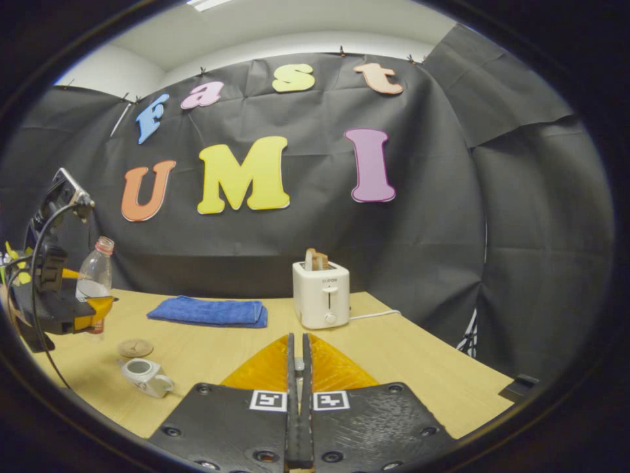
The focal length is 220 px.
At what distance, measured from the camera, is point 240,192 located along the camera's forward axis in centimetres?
76.0

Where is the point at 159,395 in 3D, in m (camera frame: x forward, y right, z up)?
(0.159, -0.219, -0.253)

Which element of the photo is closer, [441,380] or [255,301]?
[441,380]

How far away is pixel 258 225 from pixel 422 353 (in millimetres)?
671

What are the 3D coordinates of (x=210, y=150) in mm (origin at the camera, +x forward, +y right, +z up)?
(770, -421, 425)

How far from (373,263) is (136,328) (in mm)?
821

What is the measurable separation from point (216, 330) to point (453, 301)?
85.1 cm

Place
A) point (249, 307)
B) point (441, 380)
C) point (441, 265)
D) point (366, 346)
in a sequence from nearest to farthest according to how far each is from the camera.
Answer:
point (441, 380)
point (366, 346)
point (249, 307)
point (441, 265)

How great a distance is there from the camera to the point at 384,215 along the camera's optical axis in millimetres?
743

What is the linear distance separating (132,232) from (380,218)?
1085mm

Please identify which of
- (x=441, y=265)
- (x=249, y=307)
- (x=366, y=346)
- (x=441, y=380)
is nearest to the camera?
(x=441, y=380)

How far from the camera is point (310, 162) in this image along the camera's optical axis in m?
0.749

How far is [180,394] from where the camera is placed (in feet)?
0.646

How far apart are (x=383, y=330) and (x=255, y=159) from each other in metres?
0.773

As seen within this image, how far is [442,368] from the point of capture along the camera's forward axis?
27.0cm

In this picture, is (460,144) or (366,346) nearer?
(366,346)

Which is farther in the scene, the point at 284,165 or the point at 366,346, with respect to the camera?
the point at 284,165

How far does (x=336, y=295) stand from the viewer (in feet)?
1.636

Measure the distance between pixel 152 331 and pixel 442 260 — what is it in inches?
39.14

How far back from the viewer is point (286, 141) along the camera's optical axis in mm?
758

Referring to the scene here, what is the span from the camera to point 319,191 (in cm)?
74.4

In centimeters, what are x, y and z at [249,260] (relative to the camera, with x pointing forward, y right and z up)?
(75.8, -23.9, -9.6)

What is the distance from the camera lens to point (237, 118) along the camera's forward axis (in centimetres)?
77.4
